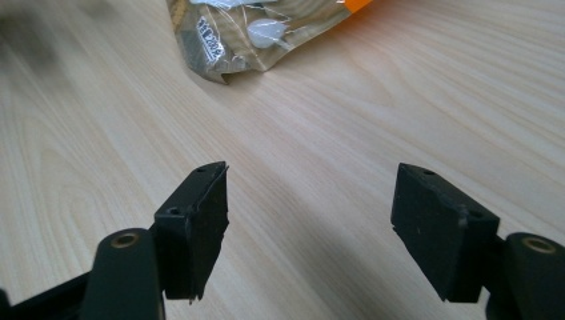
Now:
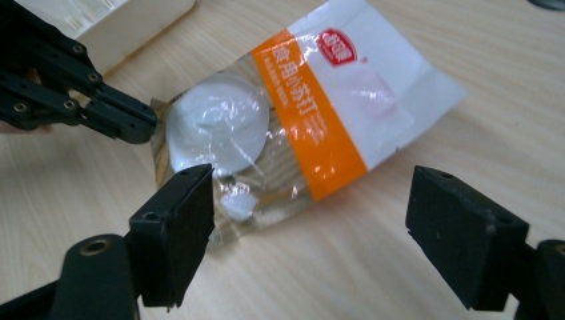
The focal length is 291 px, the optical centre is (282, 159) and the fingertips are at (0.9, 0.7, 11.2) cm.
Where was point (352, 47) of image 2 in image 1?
out of view
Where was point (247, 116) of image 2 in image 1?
out of view
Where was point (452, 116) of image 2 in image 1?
out of view
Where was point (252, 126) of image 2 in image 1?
out of view
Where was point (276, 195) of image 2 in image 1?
[308, 19]
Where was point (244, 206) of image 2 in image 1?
[273, 34]
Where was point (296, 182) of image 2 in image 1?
[329, 5]
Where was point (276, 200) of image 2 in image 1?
[308, 23]
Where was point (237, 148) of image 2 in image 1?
out of view
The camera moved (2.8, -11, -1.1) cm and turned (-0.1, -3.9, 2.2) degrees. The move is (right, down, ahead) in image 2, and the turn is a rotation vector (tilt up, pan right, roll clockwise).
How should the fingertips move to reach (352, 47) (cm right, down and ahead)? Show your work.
Same point in image 1: out of view, so can't triangulate
Estimated depth ≈ 20.0 cm
Right of the camera = (x − centre x) × depth ÷ focal length = (352 − 282) × 20.0 ÷ 291 = 4.8 cm
Down from the camera = (y − centre y) × depth ÷ focal length = (47 − 159) × 20.0 ÷ 291 = -7.7 cm
From the fingertips = (right, down, depth) − fingertips = (4.8, -7.7, 20.0) − (0.9, 0.7, 11.2) = (3.9, -8.4, 8.8) cm
Is that point where the fingertips would close? no
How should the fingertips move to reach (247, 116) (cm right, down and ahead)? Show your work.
Same point in image 1: out of view, so can't triangulate
Estimated depth ≈ 20.3 cm
Right of the camera = (x − centre x) × depth ÷ focal length = (247 − 282) × 20.3 ÷ 291 = -2.4 cm
Down from the camera = (y − centre y) × depth ÷ focal length = (116 − 159) × 20.3 ÷ 291 = -3.0 cm
From the fingertips = (right, down, depth) − fingertips = (-2.4, -3.0, 20.3) − (0.9, 0.7, 11.2) = (-3.3, -3.7, 9.1) cm
Is that point where the fingertips would close? no
